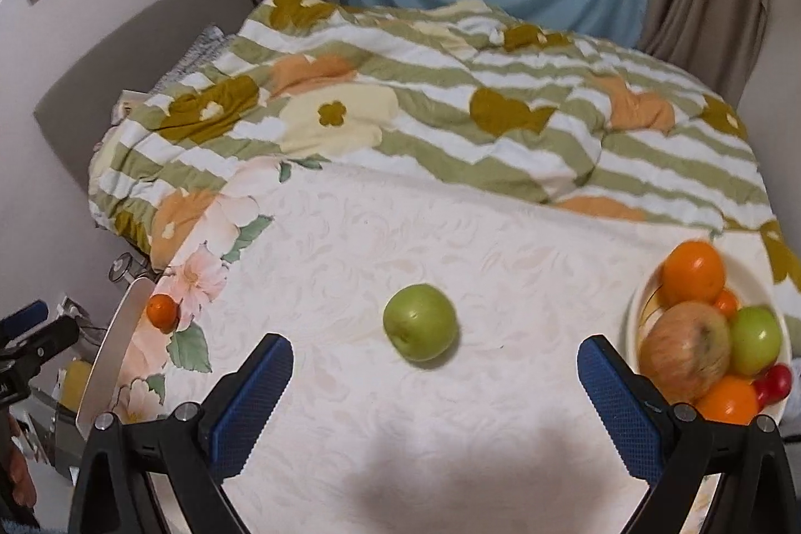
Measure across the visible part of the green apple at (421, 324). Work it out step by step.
Real size ≈ 5.0 cm
Endpoints: (392, 344), (452, 304)
Size in the image = √((452 − 392)² + (344 − 304)²) = 72 px
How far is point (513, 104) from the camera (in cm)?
64.5
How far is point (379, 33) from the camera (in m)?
0.76
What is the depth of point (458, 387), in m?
0.23
